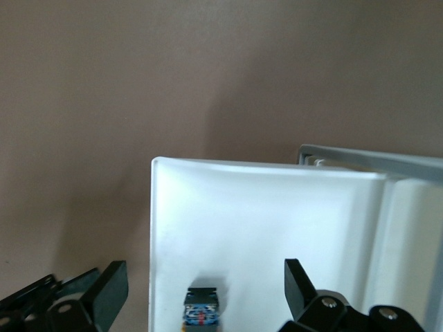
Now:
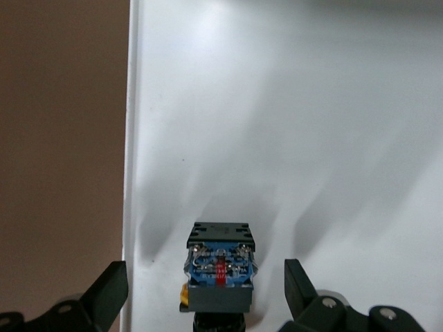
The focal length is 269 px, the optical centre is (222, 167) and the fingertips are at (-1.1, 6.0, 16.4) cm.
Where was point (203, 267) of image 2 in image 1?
[192, 316]
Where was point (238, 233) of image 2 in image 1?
[210, 296]
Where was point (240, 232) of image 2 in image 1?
[211, 295]
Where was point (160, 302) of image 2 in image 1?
out of view
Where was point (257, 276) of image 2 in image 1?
[220, 319]
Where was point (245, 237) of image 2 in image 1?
[213, 299]
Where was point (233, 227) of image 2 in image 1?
[208, 291]
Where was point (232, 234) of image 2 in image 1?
[207, 297]
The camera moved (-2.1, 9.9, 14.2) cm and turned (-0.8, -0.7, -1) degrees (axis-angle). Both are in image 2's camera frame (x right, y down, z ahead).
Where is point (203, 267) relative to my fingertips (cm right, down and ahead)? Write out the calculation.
Same point in image 1: (192, 316)
Lens distortion: small
Without the rotation = (192, 316) rotated by (0.8, 0.7, 1) degrees = (193, 310)
Parallax in y = 310 - 267 = 43 px
Pixels from centre = 310 - 167 = 143 px
Depth = (focal length × move down - pixels from centre × move ahead) / parallax = (269 × 9.9 - 143 × 14.2) / 43 = (2663.1 - 2030.6) / 43 = 632.5 / 43 = 14.7 cm
Right of the camera = (x - centre x) × depth / focal length = (203 - 222) × 14.7 / 269 = -1.0 cm
Down from the camera = (y - centre y) × depth / focal length = (267 - 167) × 14.7 / 269 = 5.5 cm
From the fingertips = (right, down, depth) - fingertips = (-1.0, 5.5, 14.7) - (-1.1, 6.0, 16.4) = (0.1, -0.5, -1.7) cm
Between the fingers? yes
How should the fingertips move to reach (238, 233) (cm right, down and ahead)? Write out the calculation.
Same point in image 1: (210, 296)
Lens distortion: small
Without the rotation = (210, 296) rotated by (0.8, 0.7, 1) degrees = (211, 291)
Parallax in y = 291 - 233 = 58 px
Pixels from centre = 291 - 167 = 124 px
Depth = (focal length × move down - pixels from centre × move ahead) / parallax = (269 × 9.9 - 124 × 14.2) / 58 = (2663.1 - 1760.8) / 58 = 902.3 / 58 = 15.6 cm
Right of the camera = (x - centre x) × depth / focal length = (238 - 222) × 15.6 / 269 = 0.9 cm
Down from the camera = (y - centre y) × depth / focal length = (233 - 167) × 15.6 / 269 = 3.8 cm
From the fingertips = (right, down, depth) - fingertips = (0.9, 3.8, 15.6) - (-1.1, 6.0, 16.4) = (2.0, -2.2, -0.8) cm
Between the fingers? no
